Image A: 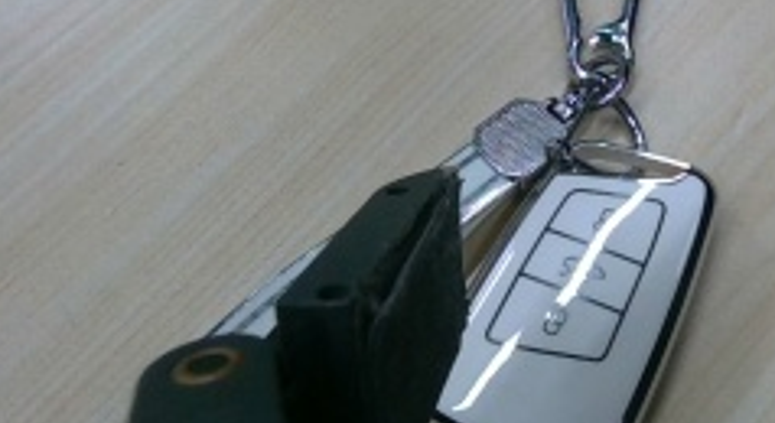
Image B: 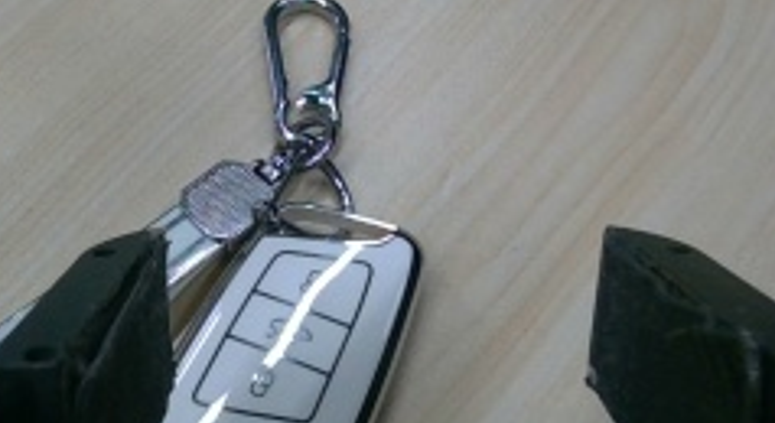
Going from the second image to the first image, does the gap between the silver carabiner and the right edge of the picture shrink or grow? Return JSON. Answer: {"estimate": "shrink"}
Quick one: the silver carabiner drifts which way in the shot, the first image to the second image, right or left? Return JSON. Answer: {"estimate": "left"}
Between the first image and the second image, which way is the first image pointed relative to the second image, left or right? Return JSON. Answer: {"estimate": "left"}
